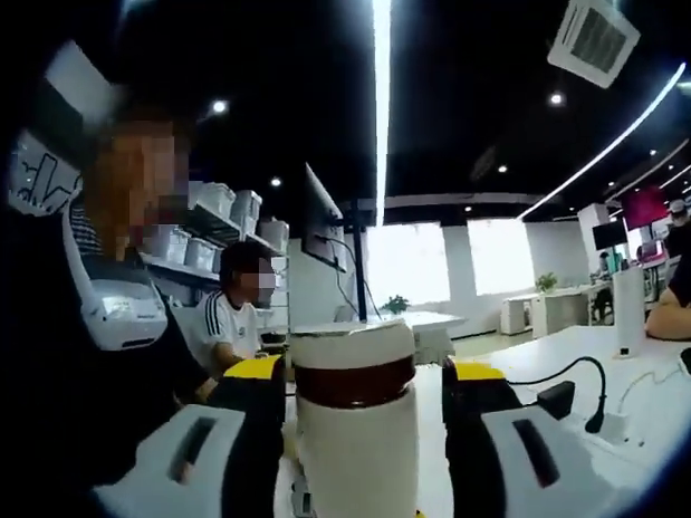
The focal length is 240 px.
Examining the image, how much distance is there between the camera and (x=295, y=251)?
4.976 metres

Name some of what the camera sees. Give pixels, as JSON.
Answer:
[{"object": "white cup lid", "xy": [354, 345]}, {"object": "brown band", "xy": [354, 385]}]

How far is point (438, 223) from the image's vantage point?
16.415 ft

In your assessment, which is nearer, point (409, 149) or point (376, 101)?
point (376, 101)

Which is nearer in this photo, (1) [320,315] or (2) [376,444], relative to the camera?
(2) [376,444]

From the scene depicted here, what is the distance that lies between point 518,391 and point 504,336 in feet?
14.255

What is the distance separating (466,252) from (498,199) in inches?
55.52

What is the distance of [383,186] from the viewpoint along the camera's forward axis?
3.184m

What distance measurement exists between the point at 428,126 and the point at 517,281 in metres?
4.091

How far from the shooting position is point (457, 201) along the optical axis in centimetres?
411.1

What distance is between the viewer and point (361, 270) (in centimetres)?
98.1

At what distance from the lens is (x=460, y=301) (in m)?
4.464

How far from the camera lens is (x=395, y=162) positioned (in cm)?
325.6

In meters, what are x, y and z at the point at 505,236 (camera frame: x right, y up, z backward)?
(3.790, 0.532, -4.673)

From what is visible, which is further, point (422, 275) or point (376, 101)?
point (422, 275)

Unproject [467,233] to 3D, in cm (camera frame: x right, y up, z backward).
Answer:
(276.8, 56.8, -485.4)

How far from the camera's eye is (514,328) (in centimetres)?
341.3

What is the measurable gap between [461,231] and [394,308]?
2.933m
